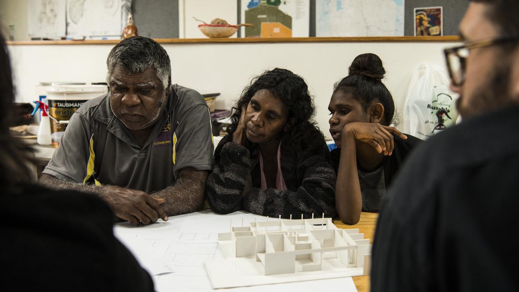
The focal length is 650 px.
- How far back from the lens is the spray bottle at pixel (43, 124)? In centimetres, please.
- 326 centimeters
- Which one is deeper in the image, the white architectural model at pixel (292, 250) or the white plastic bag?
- The white plastic bag
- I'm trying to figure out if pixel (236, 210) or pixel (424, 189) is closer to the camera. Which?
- Pixel (424, 189)
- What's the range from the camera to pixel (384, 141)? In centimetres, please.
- 241 centimeters
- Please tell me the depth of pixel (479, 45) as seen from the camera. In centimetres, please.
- 144 centimeters
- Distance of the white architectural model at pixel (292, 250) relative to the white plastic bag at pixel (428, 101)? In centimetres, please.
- 155 centimeters
